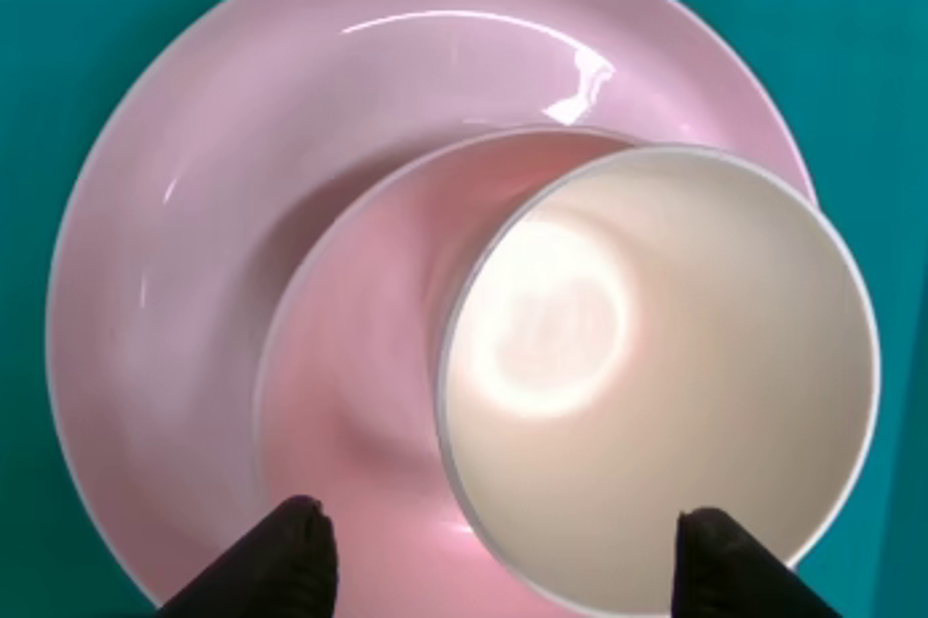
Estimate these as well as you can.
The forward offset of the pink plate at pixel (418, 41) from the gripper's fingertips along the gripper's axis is 13.8 centimetres.
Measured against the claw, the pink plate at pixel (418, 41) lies left.
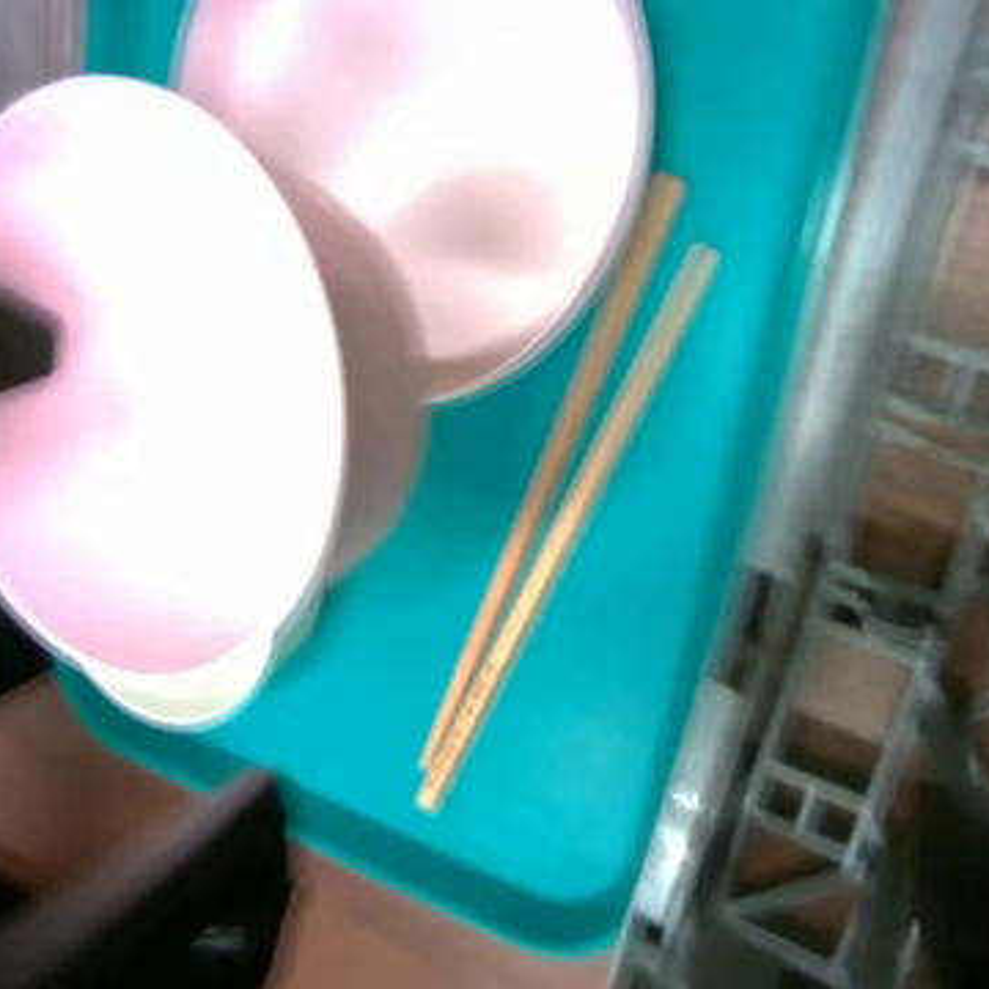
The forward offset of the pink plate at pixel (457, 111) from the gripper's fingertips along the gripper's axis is 26.1 centimetres.
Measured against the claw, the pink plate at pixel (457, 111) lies left.
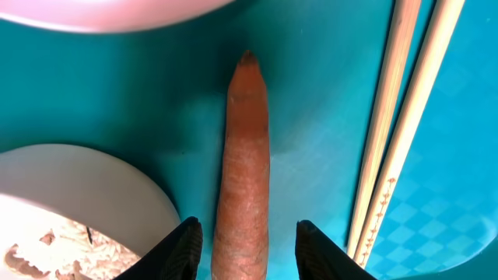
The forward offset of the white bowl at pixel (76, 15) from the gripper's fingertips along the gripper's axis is 1.1 centimetres.
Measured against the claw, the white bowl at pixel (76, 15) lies left.
